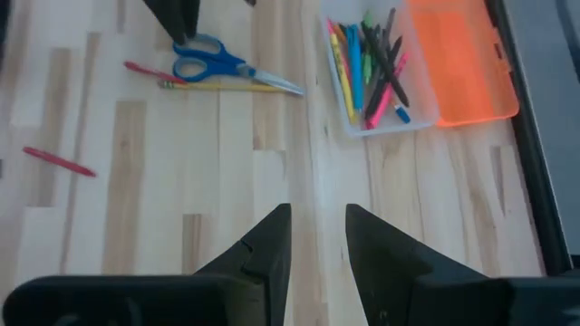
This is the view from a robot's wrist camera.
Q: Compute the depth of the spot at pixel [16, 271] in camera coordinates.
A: 32.5 centimetres
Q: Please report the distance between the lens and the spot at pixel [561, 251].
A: 40.0 centimetres
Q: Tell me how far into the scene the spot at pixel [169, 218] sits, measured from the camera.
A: 35.8 centimetres
